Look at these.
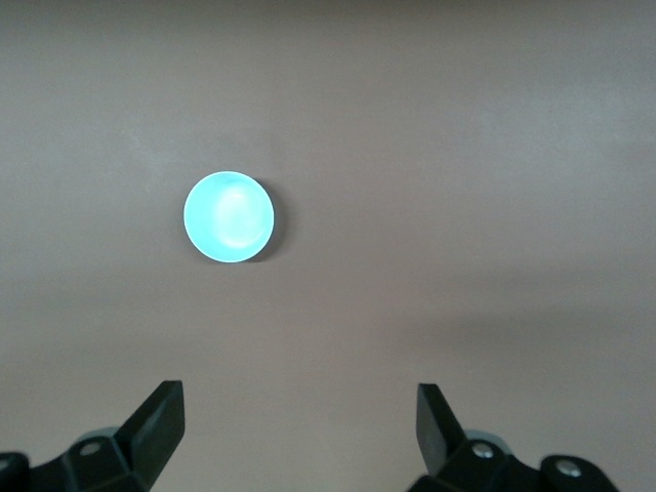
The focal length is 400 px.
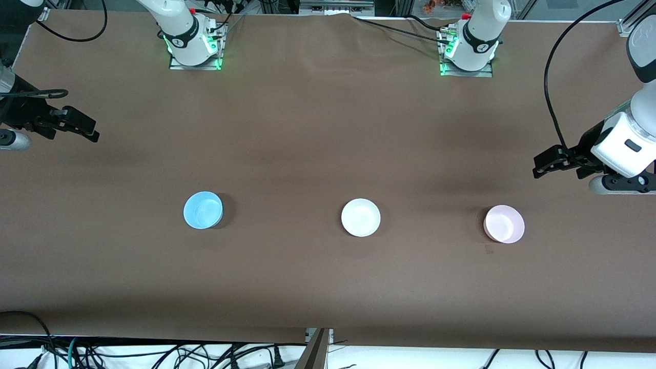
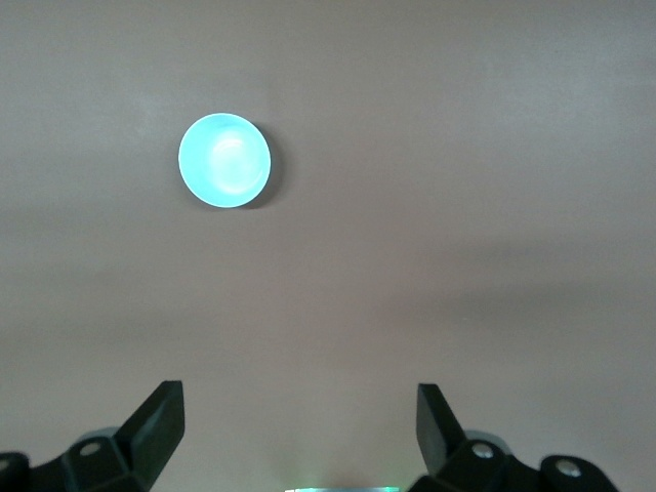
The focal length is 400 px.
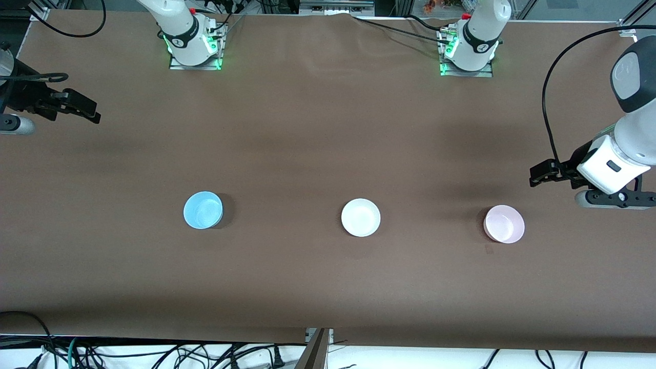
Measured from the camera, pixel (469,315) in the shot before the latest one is 0.59 metres away.
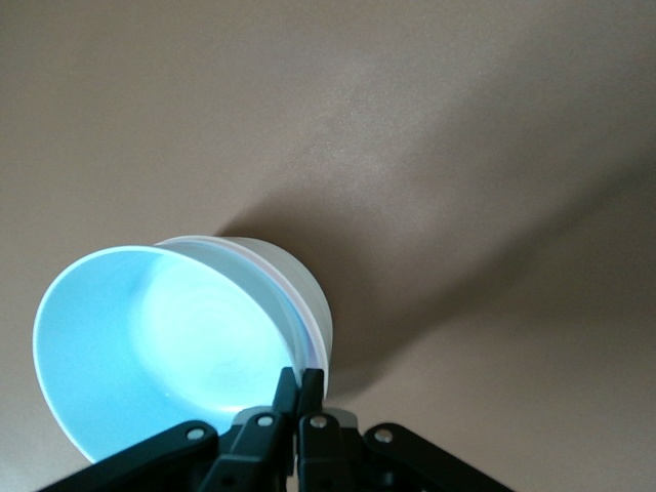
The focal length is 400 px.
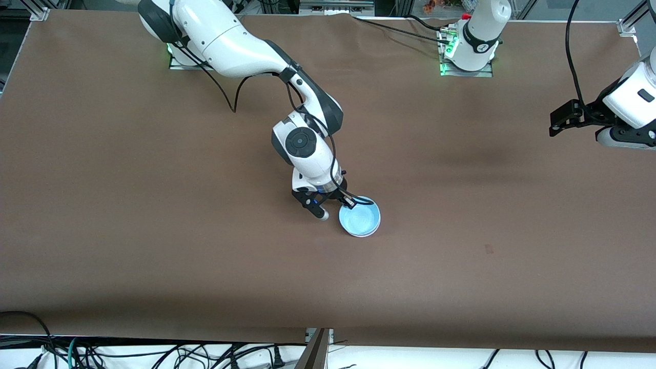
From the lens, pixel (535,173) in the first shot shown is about 0.54 metres away.
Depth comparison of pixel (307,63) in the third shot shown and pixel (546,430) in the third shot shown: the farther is pixel (546,430) in the third shot shown.
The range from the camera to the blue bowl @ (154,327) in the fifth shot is 0.21 metres.
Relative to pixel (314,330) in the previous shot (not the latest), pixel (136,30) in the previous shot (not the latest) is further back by 0.04 metres.
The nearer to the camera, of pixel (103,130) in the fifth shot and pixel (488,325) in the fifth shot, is pixel (488,325) in the fifth shot.
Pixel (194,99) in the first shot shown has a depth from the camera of 0.54 metres.
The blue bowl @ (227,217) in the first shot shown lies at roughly 0.56 metres from the camera.
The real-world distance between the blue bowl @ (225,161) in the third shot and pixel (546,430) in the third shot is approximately 0.65 metres.
